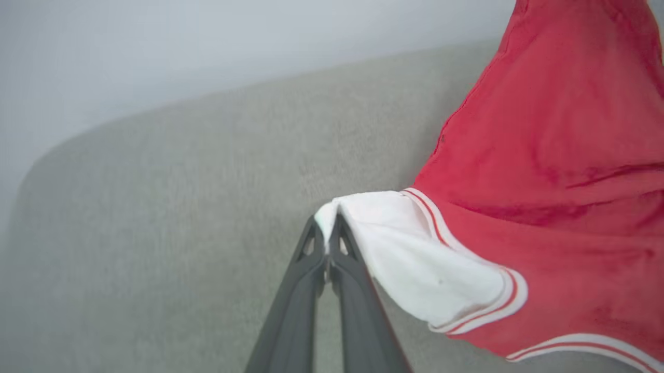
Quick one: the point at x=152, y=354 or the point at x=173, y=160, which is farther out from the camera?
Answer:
the point at x=173, y=160
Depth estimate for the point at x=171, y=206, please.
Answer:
~23.2 cm
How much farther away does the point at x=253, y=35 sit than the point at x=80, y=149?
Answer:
~12.1 cm
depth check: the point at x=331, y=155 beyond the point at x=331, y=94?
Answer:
no
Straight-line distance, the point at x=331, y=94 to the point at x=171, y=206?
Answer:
~19.6 cm
